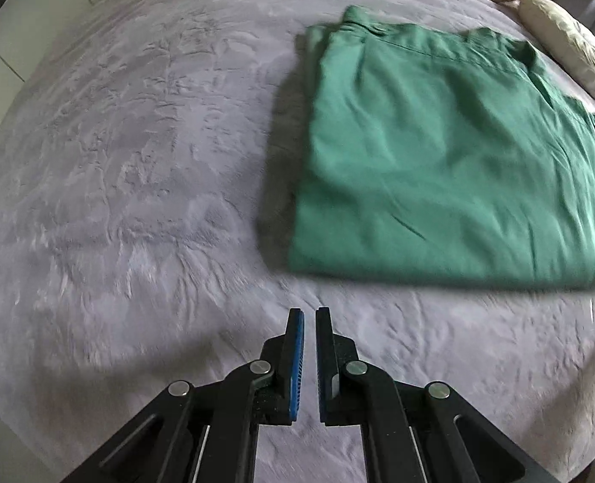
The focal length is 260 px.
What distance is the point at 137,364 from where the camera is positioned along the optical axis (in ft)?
0.540

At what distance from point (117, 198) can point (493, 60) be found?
46.5 centimetres

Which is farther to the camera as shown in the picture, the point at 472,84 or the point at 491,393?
the point at 472,84

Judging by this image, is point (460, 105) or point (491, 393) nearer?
point (491, 393)

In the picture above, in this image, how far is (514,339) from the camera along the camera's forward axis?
0.516 ft

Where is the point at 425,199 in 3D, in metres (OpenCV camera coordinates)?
(0.097, -0.032, 0.181)

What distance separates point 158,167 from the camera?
0.198m

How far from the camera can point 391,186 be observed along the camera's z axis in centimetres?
18.0

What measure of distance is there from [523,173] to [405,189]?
15.1cm

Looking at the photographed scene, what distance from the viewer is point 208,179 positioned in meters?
0.197

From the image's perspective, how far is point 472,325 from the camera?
16.4 centimetres

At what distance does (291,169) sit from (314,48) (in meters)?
0.143

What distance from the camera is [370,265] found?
0.560 ft

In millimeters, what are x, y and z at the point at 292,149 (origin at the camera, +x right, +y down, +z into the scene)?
(-4, -72, 199)

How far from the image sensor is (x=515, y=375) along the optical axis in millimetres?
147

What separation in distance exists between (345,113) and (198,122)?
127mm

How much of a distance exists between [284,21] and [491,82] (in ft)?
0.860

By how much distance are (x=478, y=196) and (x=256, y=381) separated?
21.8 centimetres

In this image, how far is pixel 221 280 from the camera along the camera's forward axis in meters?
0.183

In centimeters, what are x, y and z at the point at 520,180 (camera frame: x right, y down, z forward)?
(21.9, -6.2, 18.7)

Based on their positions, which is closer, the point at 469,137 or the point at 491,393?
the point at 491,393
